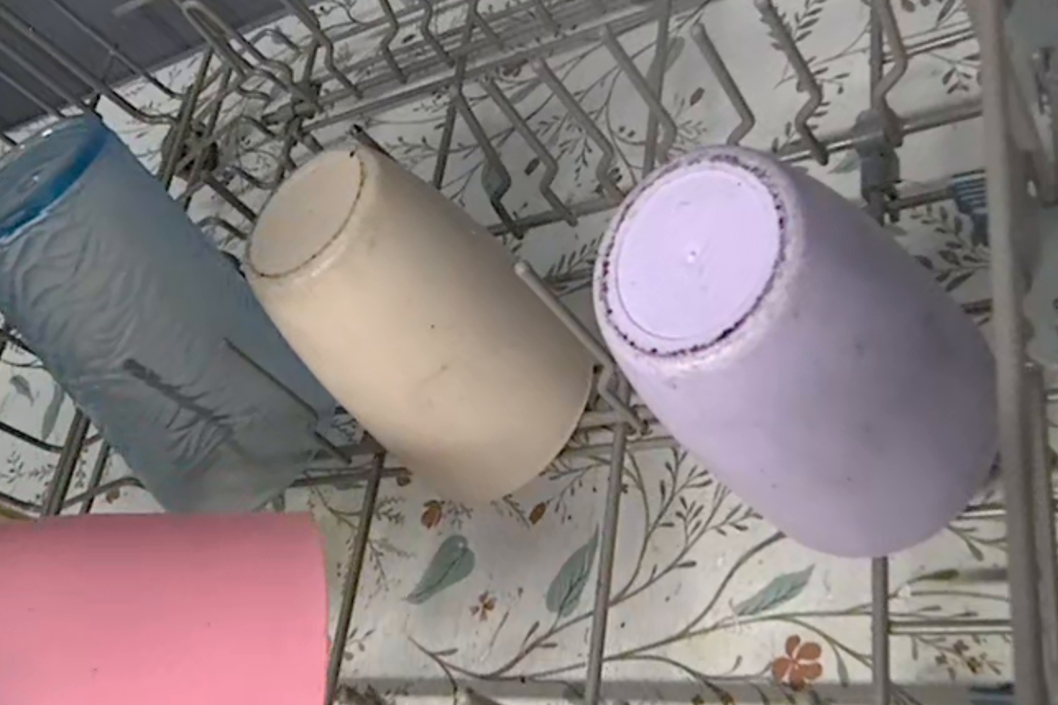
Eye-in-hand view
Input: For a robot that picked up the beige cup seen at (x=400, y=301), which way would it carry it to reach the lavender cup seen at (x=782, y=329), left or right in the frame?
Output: right
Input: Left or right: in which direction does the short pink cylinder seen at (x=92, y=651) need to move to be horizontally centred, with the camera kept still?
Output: right
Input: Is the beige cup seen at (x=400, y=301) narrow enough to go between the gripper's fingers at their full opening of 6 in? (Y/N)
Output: Y
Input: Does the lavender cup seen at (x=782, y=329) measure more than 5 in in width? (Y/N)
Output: N
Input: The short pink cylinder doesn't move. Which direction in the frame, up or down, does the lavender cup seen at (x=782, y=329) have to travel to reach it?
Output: down
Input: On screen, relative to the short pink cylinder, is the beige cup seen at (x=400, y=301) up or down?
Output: up
